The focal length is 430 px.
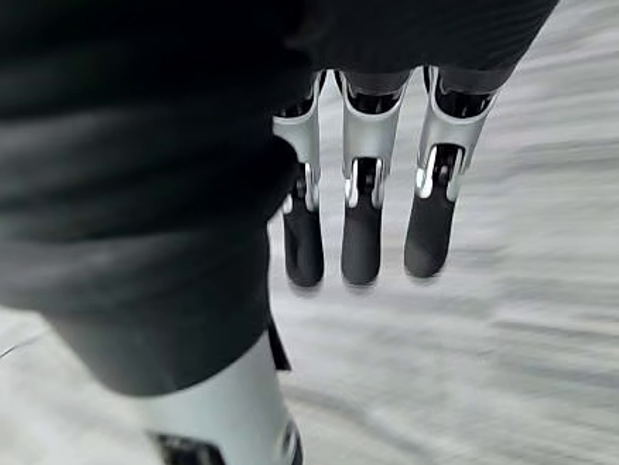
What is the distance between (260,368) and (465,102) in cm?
9.2

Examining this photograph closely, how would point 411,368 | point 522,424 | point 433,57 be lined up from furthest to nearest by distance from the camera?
point 411,368
point 522,424
point 433,57

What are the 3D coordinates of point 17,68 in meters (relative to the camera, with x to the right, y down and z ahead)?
(-0.029, -0.016, 0.043)

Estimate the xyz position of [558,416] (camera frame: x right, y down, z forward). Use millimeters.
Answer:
(339, 250, 563)

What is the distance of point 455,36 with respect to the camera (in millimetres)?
85

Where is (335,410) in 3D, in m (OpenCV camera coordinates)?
(0.048, 0.316, 0.756)

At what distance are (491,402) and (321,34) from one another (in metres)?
0.667

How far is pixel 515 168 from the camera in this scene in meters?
0.649

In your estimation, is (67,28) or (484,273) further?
(484,273)

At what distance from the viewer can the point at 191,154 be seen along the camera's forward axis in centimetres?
5.4

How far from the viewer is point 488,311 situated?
63.8cm

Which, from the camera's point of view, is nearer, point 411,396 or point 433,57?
point 433,57

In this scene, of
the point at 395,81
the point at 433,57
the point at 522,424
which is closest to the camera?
the point at 433,57

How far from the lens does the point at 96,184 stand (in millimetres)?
50

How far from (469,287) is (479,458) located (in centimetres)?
24.7

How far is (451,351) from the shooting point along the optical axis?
25.94 inches

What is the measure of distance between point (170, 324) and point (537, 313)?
0.649 meters

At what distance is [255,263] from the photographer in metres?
0.068

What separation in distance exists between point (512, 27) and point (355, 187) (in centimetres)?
8.1

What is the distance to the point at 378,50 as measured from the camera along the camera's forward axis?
0.088 m

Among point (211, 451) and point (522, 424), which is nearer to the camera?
point (211, 451)

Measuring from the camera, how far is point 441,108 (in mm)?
123
